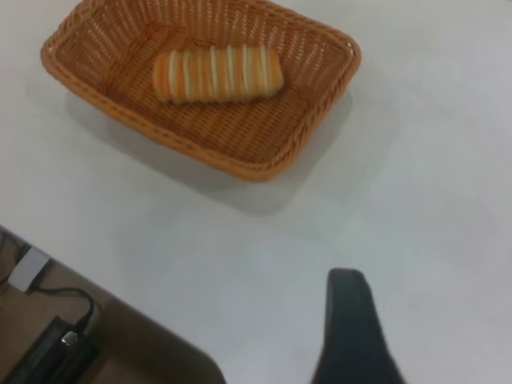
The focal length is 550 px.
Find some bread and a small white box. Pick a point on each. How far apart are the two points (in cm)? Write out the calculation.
Bread: pixel (217, 73), depth: about 60.0 cm
Small white box: pixel (27, 267), depth: about 146.3 cm
Difference across the image: about 64.8 cm
Depth difference = 146.3 - 60.0 = 86.3 cm
Distance = sqrt(difference across the image^2 + depth difference^2) = sqrt(64.8^2 + 86.3^2) = 107.9 cm
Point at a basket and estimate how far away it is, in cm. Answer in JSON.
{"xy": [75, 47], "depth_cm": 59.9}
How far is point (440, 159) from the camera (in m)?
0.604
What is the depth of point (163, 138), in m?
0.527
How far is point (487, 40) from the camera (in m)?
0.674
